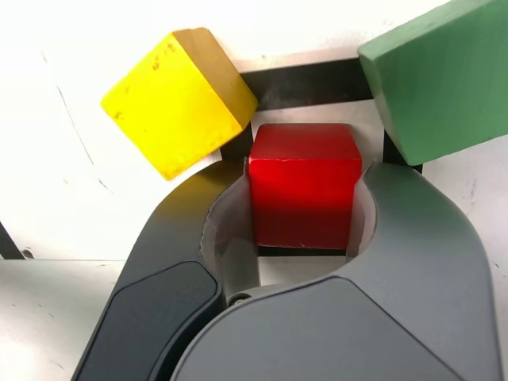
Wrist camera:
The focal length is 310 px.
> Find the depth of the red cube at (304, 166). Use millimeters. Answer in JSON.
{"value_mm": 107}
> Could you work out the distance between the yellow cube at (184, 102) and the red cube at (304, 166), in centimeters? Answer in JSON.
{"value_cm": 4.7}
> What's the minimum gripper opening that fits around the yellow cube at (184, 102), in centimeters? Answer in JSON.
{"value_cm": 5.3}
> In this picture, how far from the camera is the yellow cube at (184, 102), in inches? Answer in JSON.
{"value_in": 4.3}
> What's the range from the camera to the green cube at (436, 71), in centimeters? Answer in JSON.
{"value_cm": 9.1}
